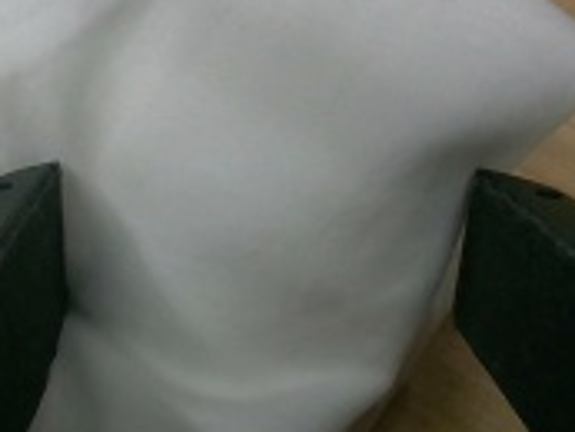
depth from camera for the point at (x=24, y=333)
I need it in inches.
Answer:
3.1 in
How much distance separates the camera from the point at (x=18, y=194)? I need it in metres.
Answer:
0.083 m
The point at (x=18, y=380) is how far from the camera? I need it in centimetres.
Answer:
7.5 cm
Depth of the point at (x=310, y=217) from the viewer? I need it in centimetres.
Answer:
8.7 cm
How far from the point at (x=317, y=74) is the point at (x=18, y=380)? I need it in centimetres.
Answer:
5.0 cm
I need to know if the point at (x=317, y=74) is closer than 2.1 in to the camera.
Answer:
No
